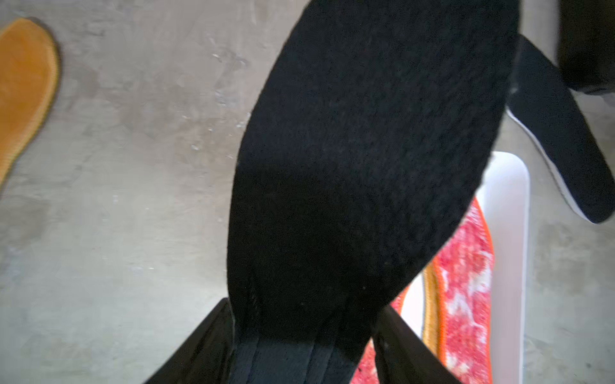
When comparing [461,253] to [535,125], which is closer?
[461,253]

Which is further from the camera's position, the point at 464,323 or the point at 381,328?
the point at 464,323

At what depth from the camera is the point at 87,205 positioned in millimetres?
210

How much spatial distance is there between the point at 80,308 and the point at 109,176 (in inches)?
4.85

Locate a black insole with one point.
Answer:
(366, 149)

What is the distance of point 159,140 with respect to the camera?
0.711 feet

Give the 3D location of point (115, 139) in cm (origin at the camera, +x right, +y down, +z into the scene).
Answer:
(-18.8, -4.5, 21.3)

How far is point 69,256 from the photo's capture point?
0.208 m

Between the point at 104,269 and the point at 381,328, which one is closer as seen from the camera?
the point at 381,328

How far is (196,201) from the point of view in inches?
8.66

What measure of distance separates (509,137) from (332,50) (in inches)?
12.09

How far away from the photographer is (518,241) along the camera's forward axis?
21.3cm

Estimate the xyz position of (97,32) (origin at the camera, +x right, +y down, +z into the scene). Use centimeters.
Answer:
(-20.5, -14.4, 21.2)

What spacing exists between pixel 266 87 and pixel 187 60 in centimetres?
20.9

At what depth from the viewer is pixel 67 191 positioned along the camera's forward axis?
0.208 metres

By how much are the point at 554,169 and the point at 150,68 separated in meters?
0.471

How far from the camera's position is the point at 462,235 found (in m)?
0.225

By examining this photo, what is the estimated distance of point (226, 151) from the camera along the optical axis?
223 mm
